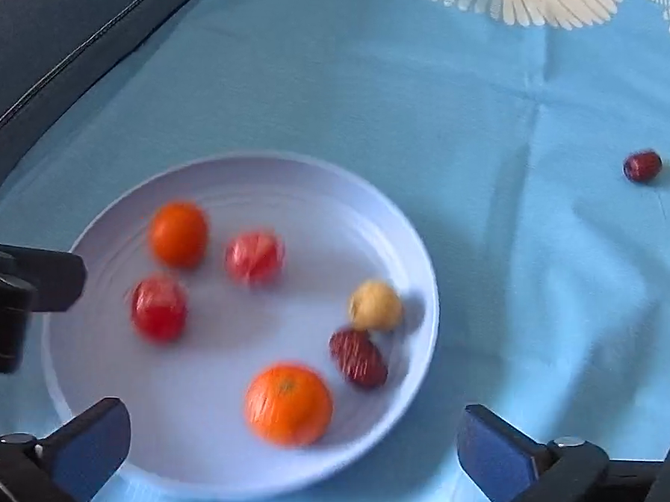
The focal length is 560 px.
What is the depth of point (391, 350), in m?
0.263
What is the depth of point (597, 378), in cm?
24.5
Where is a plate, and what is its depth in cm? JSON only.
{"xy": [342, 233], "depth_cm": 30.5}
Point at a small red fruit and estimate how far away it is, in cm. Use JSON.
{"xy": [159, 300], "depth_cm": 27.1}
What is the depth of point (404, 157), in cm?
35.3
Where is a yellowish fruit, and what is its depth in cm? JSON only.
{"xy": [375, 307], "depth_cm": 26.7}
